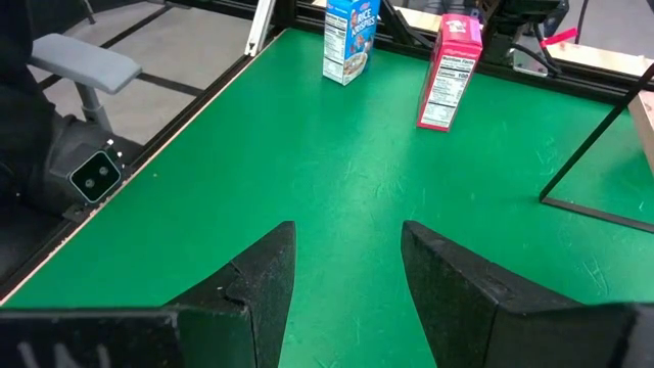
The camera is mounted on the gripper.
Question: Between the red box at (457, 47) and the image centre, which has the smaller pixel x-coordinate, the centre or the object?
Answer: the centre

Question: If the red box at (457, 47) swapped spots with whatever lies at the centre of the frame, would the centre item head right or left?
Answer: right

